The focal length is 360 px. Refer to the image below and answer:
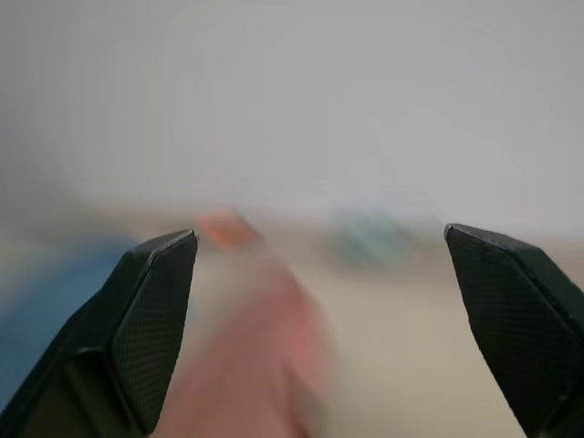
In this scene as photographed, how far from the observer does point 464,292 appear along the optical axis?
97mm

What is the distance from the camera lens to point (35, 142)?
846mm

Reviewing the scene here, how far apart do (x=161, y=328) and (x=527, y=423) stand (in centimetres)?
7.6

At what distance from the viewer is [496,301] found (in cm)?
7.9

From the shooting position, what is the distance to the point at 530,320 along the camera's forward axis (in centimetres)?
6.7

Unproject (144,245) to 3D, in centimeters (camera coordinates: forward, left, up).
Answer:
(8.9, 3.5, -0.7)

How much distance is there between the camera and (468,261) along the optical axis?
9.3 cm

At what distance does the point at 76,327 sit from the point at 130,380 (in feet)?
0.043

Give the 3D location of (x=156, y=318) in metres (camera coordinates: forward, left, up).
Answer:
(0.072, 0.026, -0.020)

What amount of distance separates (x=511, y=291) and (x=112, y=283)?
0.263 ft

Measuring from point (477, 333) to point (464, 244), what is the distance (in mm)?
23

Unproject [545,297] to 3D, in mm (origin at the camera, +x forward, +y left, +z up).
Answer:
(65, -47, -14)

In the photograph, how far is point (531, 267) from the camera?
0.070 metres

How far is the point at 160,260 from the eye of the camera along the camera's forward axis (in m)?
0.076

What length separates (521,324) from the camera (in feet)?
0.229

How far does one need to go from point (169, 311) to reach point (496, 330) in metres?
0.073

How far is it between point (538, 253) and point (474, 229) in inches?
0.95

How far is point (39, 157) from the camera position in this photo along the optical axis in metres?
0.849
